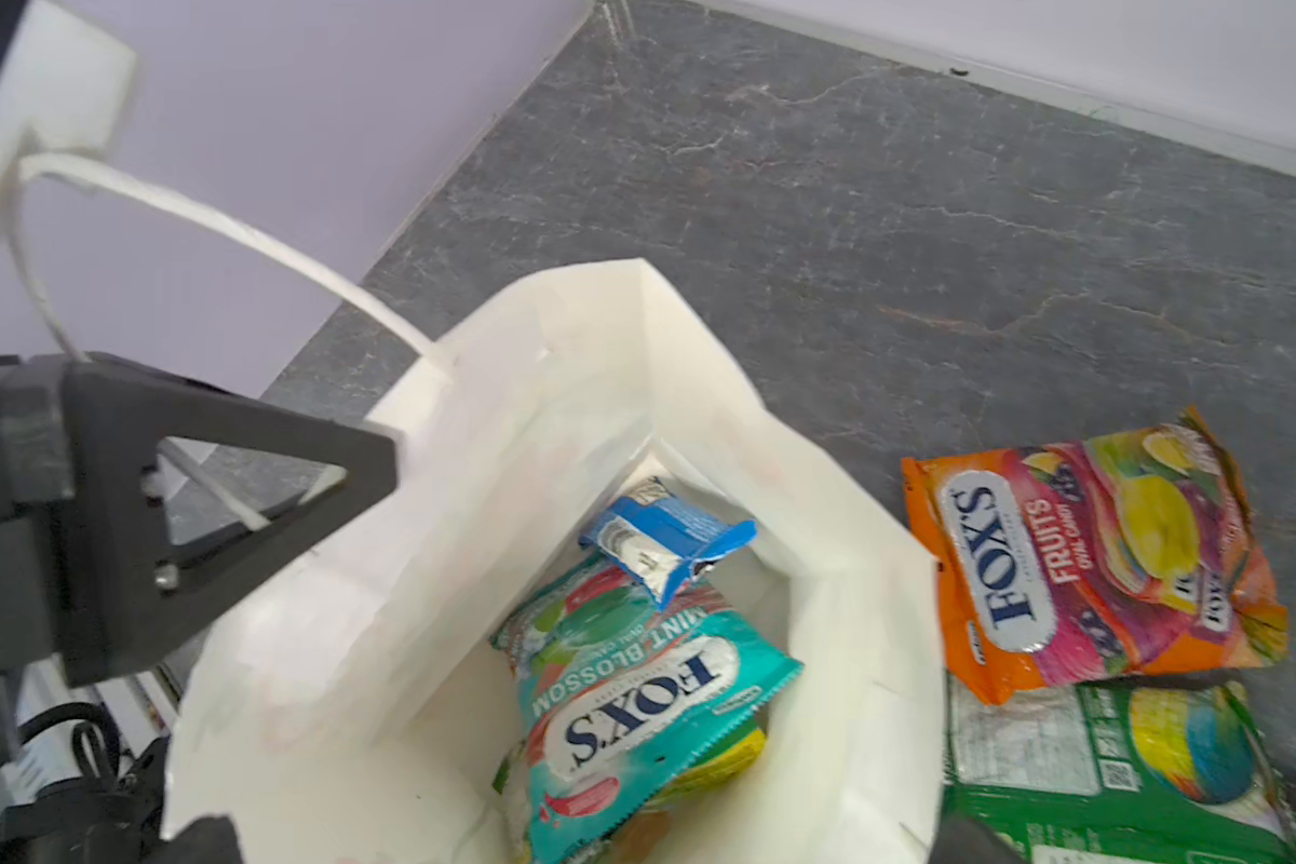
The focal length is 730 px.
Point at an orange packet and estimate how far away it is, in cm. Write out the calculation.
Position in the image: (1091, 562)
Endpoints: (1077, 442), (1115, 676)
Size in pixels = √((1115 - 1077)² + (676 - 442)²) = 237 px
Physical size ≈ 11.6 cm
Distance = focal length × physical size / size in pixels = 730 × 11.6 / 237 = 35.7 cm
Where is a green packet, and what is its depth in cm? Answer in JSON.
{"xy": [1161, 832], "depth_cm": 31.1}
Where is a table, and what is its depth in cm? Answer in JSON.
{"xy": [994, 211], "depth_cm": 49.8}
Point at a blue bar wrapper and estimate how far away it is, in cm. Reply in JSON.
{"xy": [664, 540], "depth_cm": 37.0}
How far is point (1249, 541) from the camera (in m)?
0.35
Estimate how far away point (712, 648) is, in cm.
34.0
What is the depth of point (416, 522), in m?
0.24
